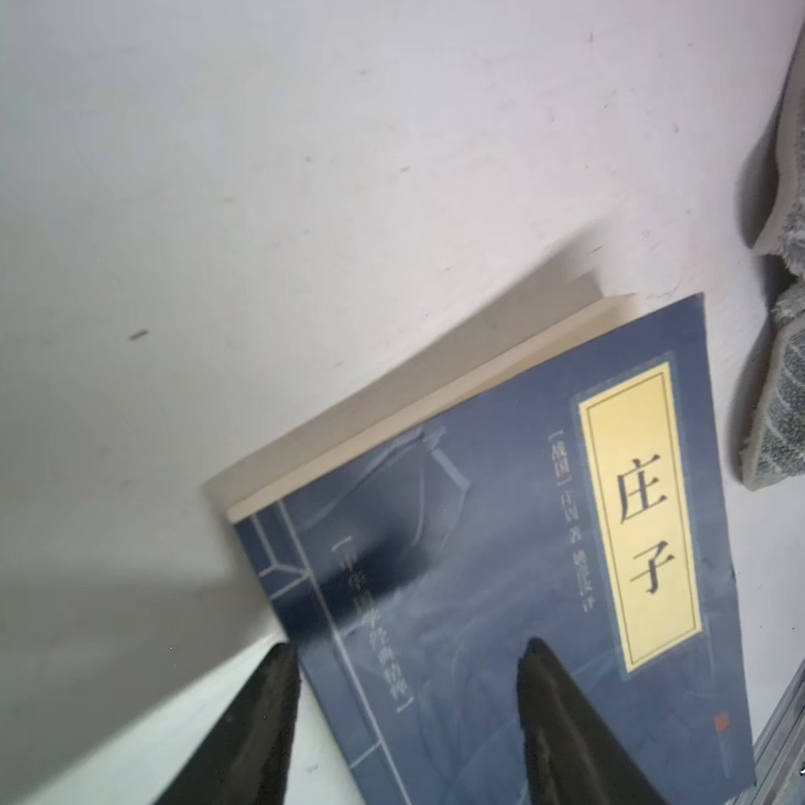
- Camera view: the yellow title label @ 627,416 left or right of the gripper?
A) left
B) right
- B) right
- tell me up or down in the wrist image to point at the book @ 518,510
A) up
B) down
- A) up
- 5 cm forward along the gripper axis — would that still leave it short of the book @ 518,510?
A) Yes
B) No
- B) No
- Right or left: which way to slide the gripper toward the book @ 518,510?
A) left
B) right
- B) right
